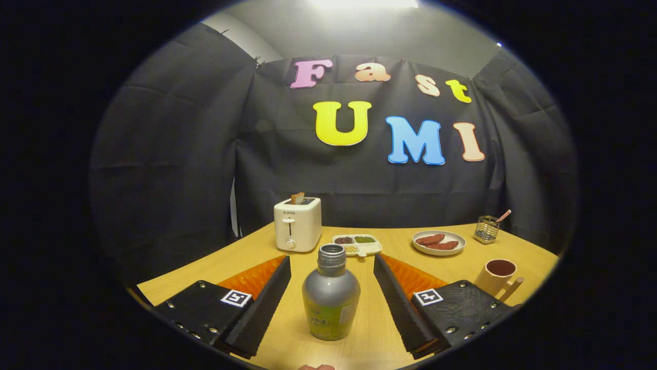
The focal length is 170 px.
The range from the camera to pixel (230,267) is 12.7 in.
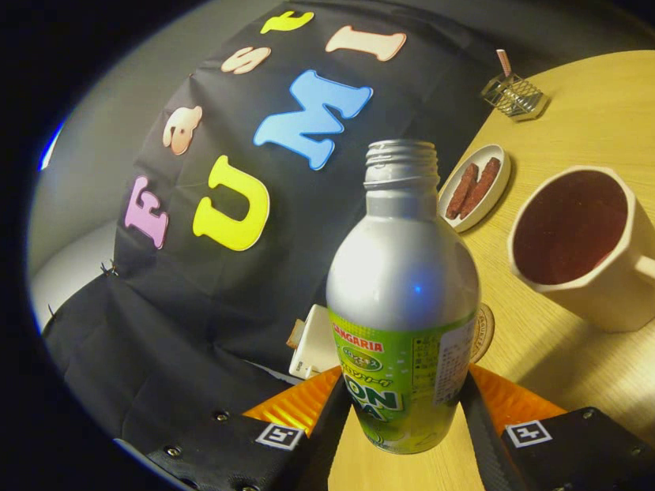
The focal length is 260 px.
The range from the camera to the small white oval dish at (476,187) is 15.3 in.
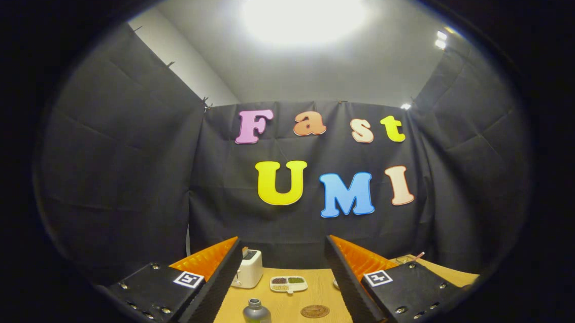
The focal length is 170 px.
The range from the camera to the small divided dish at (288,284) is 20.1 in.
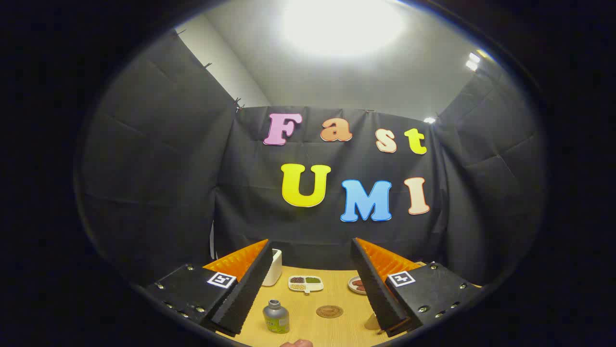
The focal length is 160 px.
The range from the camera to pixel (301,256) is 31.9 in.
